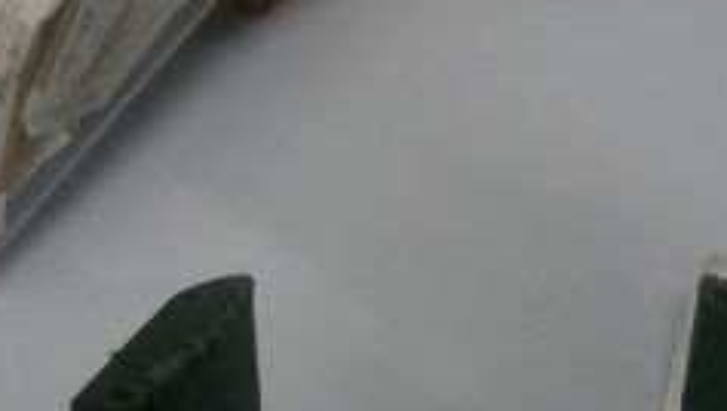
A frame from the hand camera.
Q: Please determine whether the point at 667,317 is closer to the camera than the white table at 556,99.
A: Yes
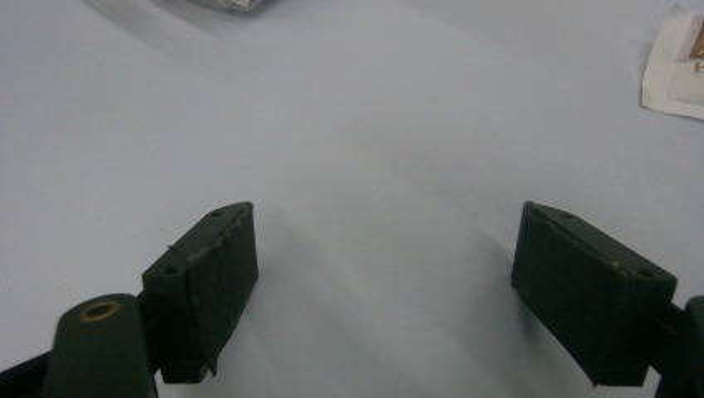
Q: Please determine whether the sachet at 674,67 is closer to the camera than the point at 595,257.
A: No
